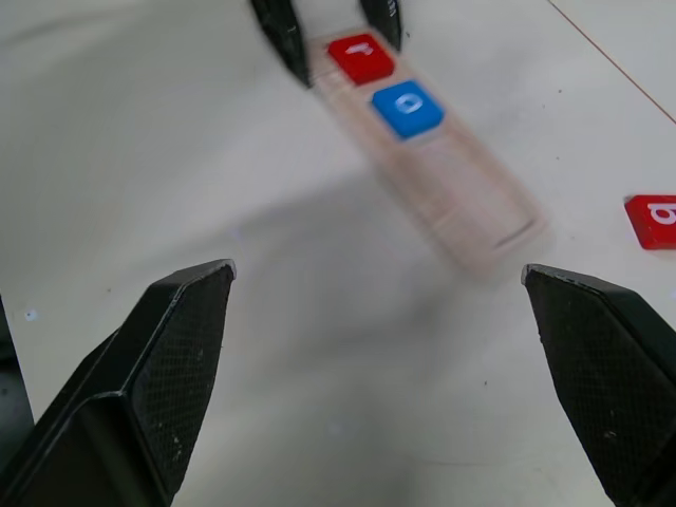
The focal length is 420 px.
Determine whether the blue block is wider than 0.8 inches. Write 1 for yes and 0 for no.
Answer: 1
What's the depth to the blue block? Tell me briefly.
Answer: Around 10 inches.
